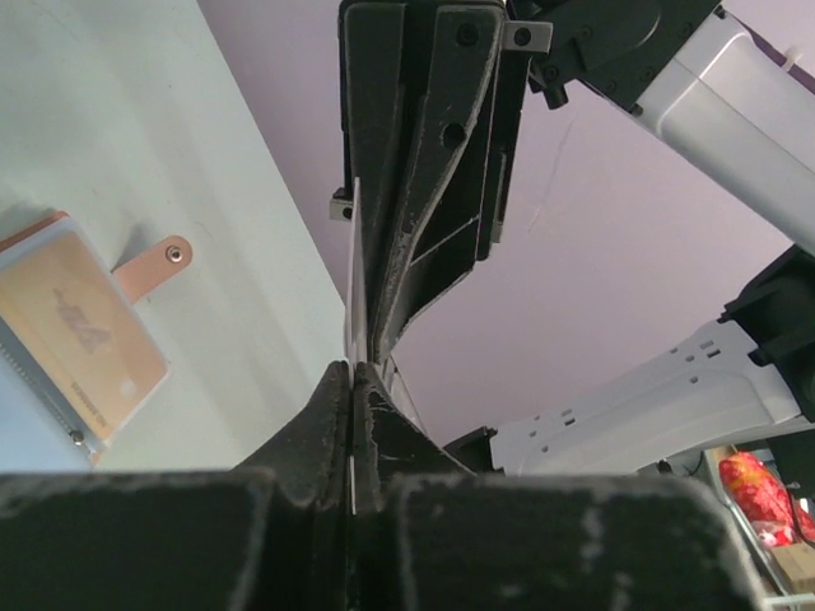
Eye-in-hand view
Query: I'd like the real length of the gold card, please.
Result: 84 mm
